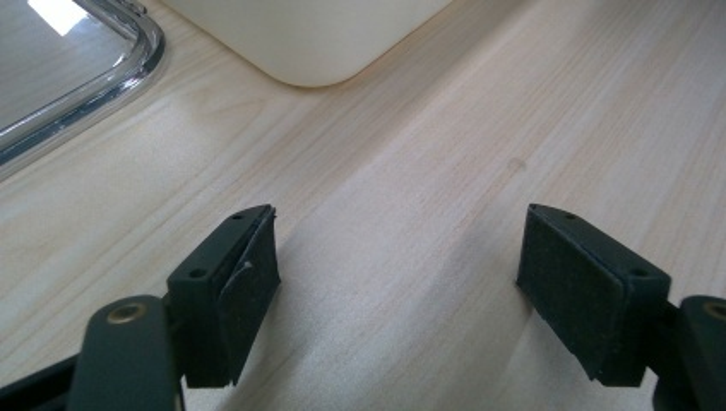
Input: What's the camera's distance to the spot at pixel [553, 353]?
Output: 9.5 cm
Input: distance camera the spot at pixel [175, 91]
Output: 14.6 cm
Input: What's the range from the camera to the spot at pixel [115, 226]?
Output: 11.6 cm
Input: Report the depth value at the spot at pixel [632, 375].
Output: 6.2 cm
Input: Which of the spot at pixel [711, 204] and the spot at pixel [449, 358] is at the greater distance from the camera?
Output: The spot at pixel [711, 204]
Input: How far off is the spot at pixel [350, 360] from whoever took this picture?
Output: 9.5 cm
